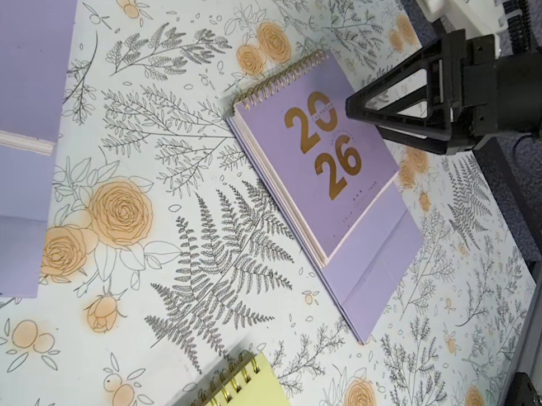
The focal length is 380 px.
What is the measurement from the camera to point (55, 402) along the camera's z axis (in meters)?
0.178

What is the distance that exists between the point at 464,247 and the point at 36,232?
47.0cm

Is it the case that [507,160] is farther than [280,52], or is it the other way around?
[507,160]

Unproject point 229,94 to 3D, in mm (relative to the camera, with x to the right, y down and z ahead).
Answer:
(-35, -81, 305)

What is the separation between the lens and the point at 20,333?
17.5 cm

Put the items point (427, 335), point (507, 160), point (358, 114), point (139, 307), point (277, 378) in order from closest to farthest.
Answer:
point (139, 307), point (277, 378), point (358, 114), point (427, 335), point (507, 160)

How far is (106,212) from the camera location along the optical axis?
218 mm

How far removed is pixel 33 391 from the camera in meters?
0.173

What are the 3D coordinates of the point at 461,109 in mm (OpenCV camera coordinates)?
(129, -60, 280)

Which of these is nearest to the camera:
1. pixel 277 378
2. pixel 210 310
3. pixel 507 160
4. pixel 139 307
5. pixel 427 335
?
pixel 139 307

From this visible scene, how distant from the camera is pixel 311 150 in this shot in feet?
1.100

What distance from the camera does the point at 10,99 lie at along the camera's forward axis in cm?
18.6

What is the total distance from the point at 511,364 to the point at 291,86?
42.7 centimetres

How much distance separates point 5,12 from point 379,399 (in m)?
0.372

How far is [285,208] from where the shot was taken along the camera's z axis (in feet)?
1.018

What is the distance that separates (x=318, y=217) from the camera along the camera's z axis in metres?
0.327

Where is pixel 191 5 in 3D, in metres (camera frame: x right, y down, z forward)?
(-0.065, -0.147, 0.302)

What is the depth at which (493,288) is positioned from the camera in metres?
0.511

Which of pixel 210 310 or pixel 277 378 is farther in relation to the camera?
pixel 277 378

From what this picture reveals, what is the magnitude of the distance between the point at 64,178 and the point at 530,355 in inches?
23.29

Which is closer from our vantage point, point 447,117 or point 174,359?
point 174,359

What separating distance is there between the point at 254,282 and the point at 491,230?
0.413 m

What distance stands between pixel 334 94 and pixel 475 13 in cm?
11.9
